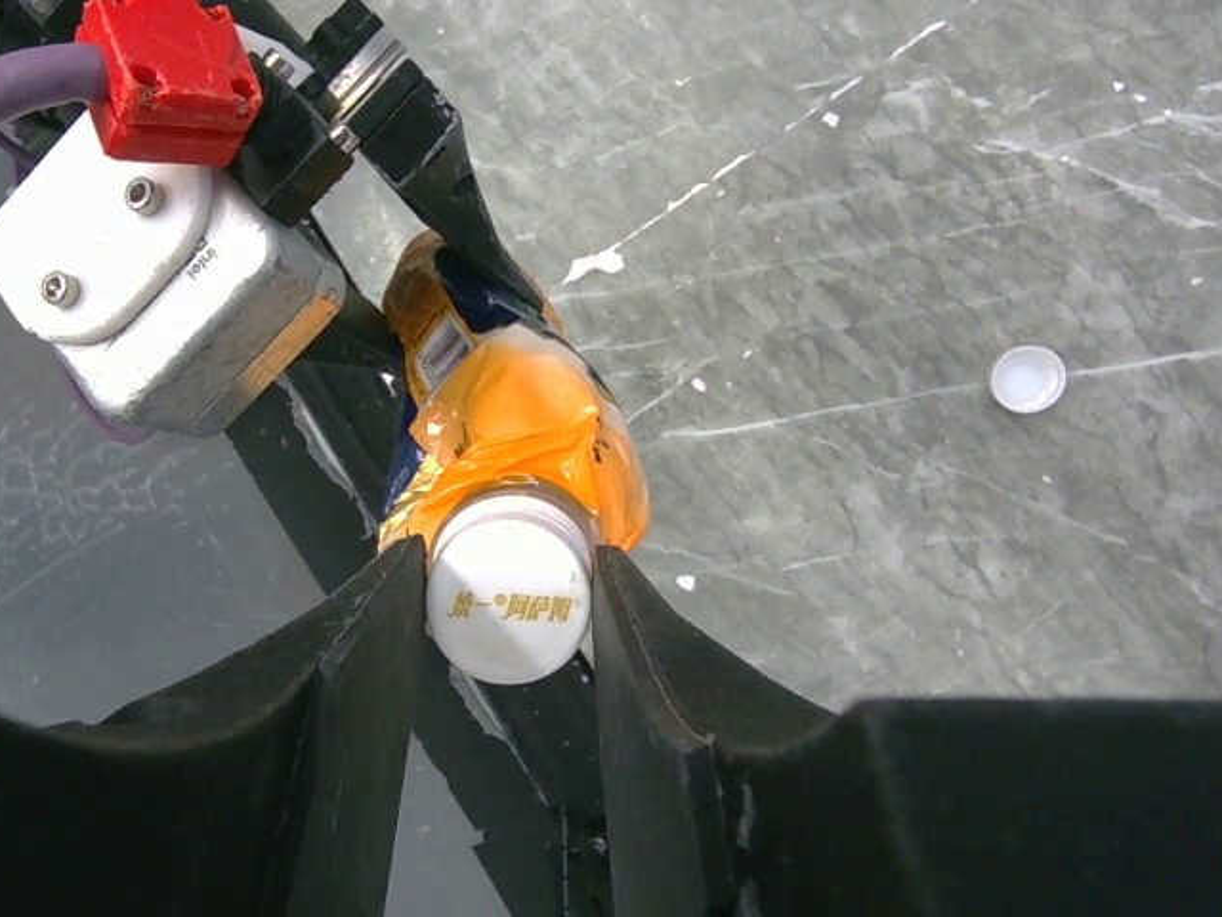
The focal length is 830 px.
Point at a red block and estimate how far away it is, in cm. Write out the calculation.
Pixel: (176, 113)
Opposite edges: (109, 83), (256, 83)
Span in pixels = 256 - 109 = 147 px
True span ≈ 1.9 cm
Distance from the camera = focal length × true span / span in pixels = 830 × 1.9 / 147 = 10.7 cm
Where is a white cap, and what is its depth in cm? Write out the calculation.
Pixel: (508, 577)
Opposite edges: (507, 493), (507, 682)
Span in pixels = 682 - 493 = 189 px
True span ≈ 3.4 cm
Distance from the camera = focal length × true span / span in pixels = 830 × 3.4 / 189 = 14.9 cm
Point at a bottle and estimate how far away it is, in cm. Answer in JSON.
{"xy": [514, 486], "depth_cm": 16.4}
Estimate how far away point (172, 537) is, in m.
0.53
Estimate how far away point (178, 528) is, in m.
0.53
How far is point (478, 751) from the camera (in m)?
0.49
